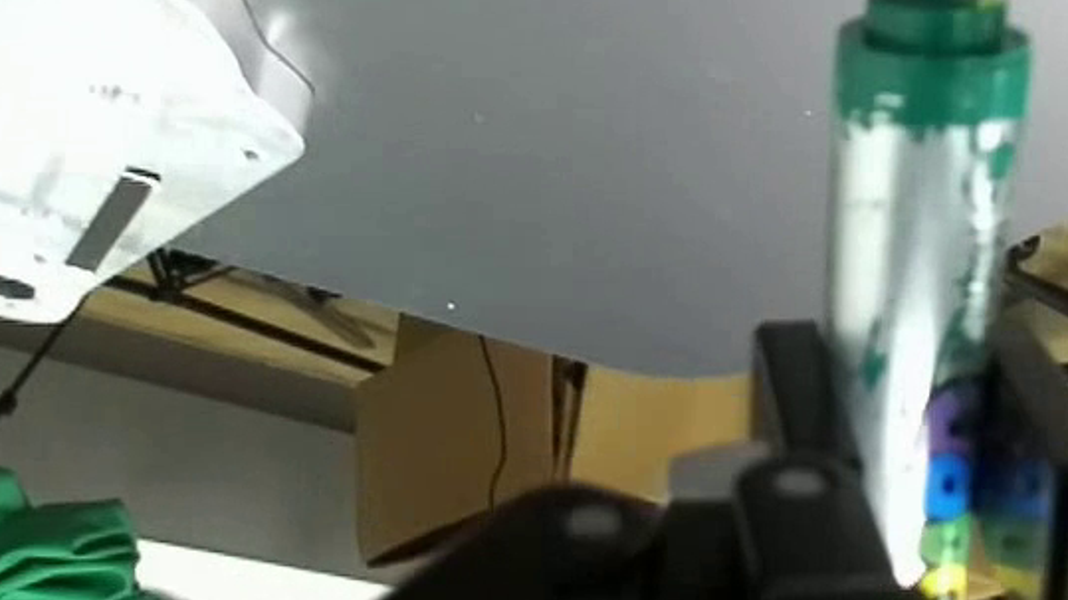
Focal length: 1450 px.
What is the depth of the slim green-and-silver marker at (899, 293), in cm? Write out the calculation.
Real size ≈ 1.7 cm
Opposite edges: (827, 290), (995, 298)
Size in pixels = √((995 − 827)² + (298 − 290)²) = 168 px
Distance = focal length × real size / size in pixels = 1450 × 1.7 / 168 = 14.7 cm
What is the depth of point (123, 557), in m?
1.242
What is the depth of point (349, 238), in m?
0.582
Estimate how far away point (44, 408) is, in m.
2.510
